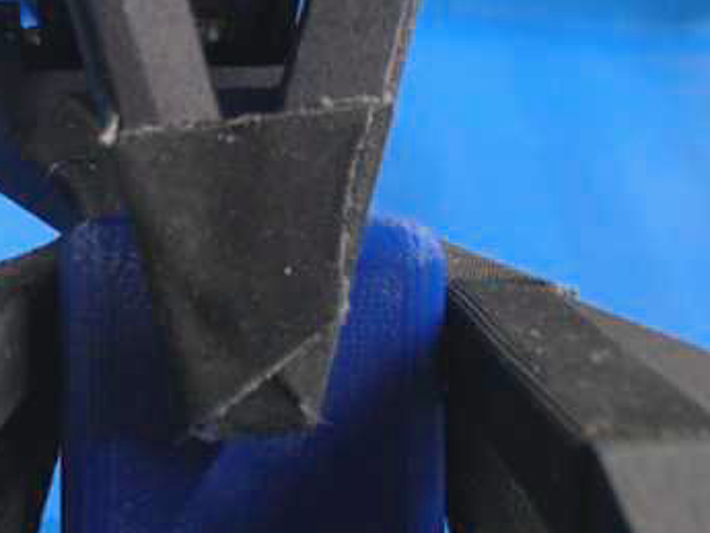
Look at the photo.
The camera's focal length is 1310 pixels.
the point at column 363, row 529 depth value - 0.13 m
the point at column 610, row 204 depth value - 0.57 m
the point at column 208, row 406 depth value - 0.11 m
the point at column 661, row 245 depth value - 0.56 m
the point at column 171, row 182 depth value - 0.11 m
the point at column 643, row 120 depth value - 0.61 m
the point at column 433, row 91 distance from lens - 0.60 m
